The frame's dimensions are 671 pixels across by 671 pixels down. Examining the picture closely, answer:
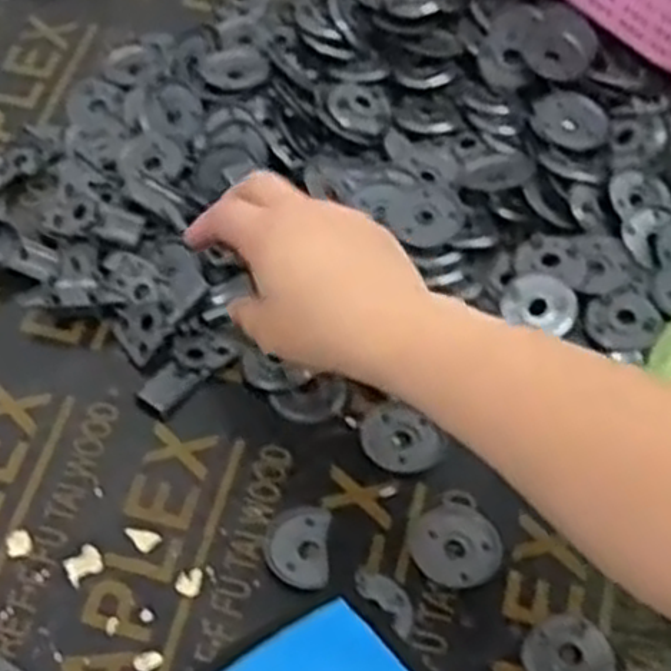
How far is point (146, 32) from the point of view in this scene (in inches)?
28.20

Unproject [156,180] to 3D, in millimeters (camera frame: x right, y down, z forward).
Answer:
(-108, -91, 615)

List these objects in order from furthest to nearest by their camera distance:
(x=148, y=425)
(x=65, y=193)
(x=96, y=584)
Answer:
(x=65, y=193), (x=148, y=425), (x=96, y=584)

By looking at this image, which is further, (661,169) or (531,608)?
(661,169)

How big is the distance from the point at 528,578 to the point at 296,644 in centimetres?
12.0

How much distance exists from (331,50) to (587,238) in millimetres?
208

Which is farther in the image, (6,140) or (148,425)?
(6,140)

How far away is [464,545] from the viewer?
0.508m

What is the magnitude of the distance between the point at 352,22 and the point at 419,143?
0.335 ft

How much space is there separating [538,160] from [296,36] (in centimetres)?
18.4

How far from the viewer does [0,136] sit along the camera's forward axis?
65.3 centimetres

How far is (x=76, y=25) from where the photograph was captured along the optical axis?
730mm

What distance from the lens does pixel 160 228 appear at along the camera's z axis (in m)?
0.601

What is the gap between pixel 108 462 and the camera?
52.9cm

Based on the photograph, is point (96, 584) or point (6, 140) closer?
point (96, 584)

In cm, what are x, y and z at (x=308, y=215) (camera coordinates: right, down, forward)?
(-1.4, -5.5, 48.6)

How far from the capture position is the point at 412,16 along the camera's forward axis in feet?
2.355

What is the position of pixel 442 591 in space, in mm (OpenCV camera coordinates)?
(52, 125, 495)

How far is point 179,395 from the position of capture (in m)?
0.552

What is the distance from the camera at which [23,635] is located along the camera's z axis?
46.7 centimetres

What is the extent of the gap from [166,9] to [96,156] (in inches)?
6.15

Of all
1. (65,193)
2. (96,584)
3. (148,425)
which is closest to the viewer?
(96,584)
